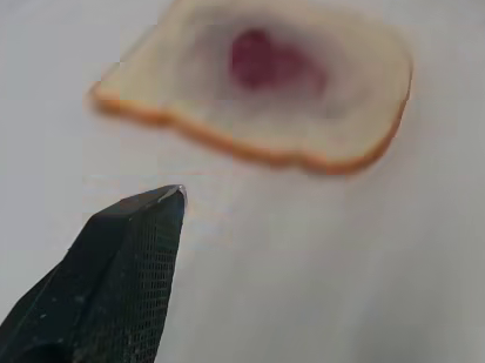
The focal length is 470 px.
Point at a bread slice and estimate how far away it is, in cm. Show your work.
Location: (316, 103)
Endpoints: (142, 38), (400, 115)
Span in the image = √((400 - 142)² + (115 - 38)²) = 269 px
True span ≈ 13.8 cm
Distance = focal length × true span / span in the image = 470 × 13.8 / 269 = 24.1 cm
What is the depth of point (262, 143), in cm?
20.4
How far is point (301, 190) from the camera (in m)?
0.20
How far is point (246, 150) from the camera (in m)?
0.21
